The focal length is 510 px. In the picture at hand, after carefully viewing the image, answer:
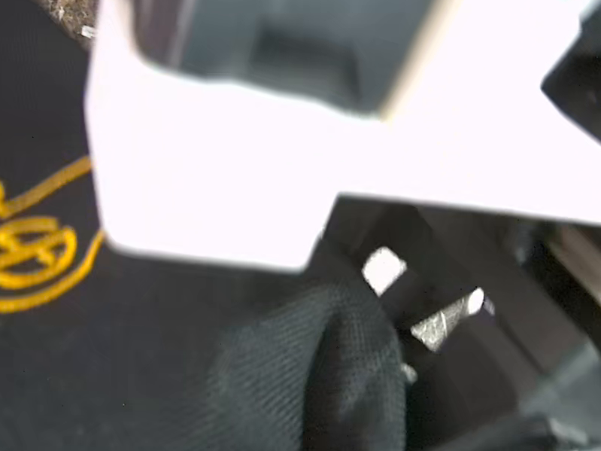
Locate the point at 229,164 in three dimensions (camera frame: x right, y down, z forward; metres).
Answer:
(-0.008, -0.006, 0.057)

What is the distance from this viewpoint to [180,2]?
0.045m

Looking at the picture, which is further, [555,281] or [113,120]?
[555,281]

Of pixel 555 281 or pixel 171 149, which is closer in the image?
pixel 171 149

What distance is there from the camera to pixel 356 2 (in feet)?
0.160

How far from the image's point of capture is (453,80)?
0.061m

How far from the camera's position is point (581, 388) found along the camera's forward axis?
8.3 centimetres

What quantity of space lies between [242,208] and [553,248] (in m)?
0.065

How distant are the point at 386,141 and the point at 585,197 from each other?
0.136 feet

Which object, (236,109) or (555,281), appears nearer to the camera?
(236,109)

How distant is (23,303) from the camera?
0.083m

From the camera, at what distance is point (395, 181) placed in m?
0.064

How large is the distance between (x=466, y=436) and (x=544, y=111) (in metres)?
0.058

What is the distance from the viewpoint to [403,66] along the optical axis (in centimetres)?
5.4

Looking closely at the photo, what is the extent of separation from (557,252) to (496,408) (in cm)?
3.0

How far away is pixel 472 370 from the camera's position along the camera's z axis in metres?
0.092

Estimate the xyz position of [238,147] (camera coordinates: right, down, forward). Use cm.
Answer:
(-0.6, -0.8, 5.6)

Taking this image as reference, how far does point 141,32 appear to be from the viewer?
4.8cm

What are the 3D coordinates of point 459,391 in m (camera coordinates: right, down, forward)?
(0.031, 0.030, 0.095)
